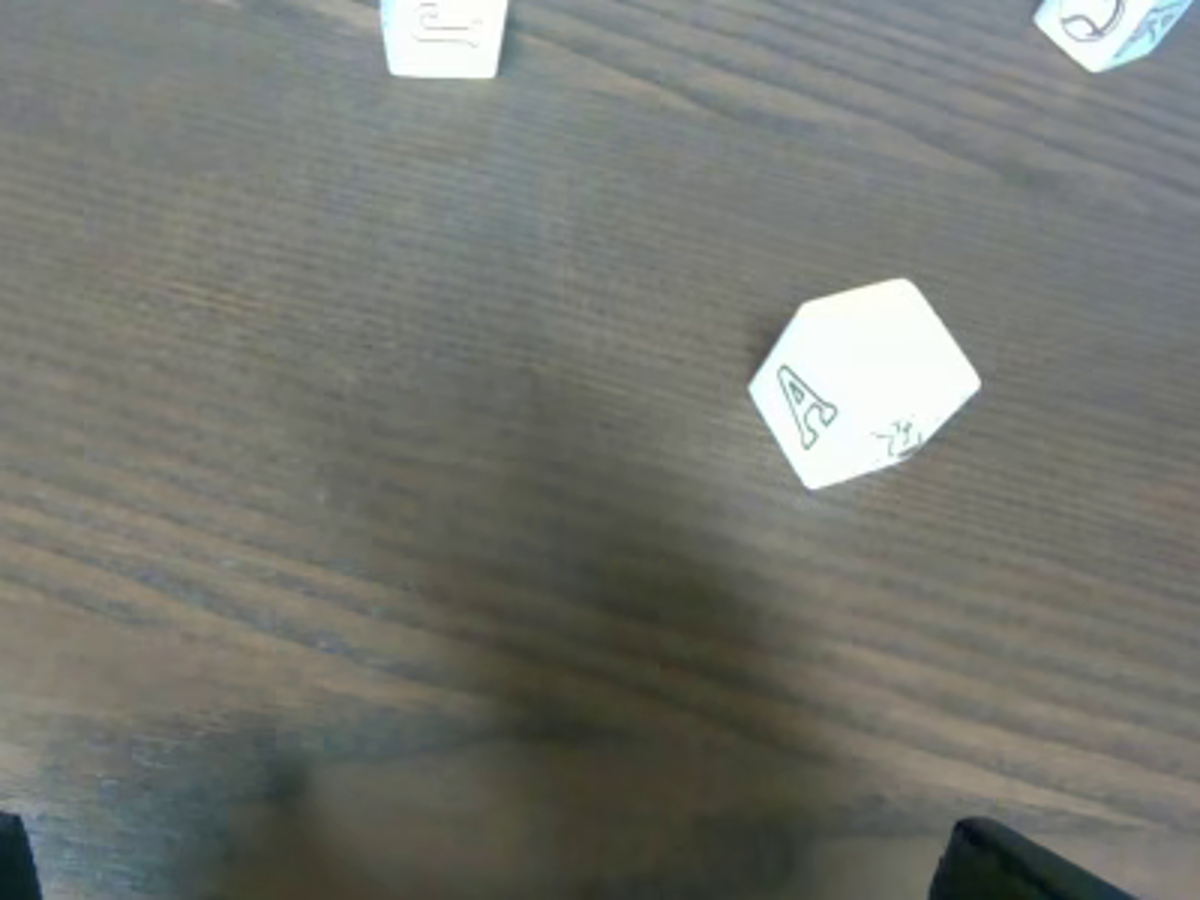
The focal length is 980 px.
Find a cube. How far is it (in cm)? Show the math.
Location: (451, 31)
Opposite edges: (382, 30), (502, 30)
Span in pixels = 502 - 382 = 120 px
True span ~ 3.1 cm
Distance = focal length * true span / span in pixels = 980 * 3.1 / 120 = 25.3 cm
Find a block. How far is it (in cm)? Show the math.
Location: (865, 382)
Opposite edges: (771, 431), (943, 328)
Span in pixels = sqrt((943 - 771)**2 + (431 - 328)**2) = 200 px
True span ~ 4.1 cm
Distance = focal length * true span / span in pixels = 980 * 4.1 / 200 = 20.1 cm
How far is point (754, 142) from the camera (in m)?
0.269
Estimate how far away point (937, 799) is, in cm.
18.8
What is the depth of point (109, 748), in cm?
17.2
